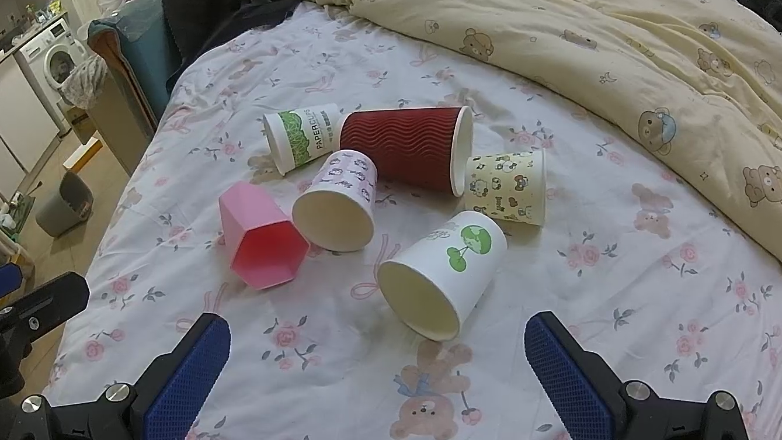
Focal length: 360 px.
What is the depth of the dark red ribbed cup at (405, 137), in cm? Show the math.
Real span ≈ 6.9 cm
Edges: (405, 109), (405, 182)
Span in the image = 182 - 109 = 73 px
Distance from the camera = focal length × real span / span in the image = 360 × 6.9 / 73 = 34.0 cm
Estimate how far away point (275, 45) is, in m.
0.640
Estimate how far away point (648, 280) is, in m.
0.237
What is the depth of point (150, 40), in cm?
50.5
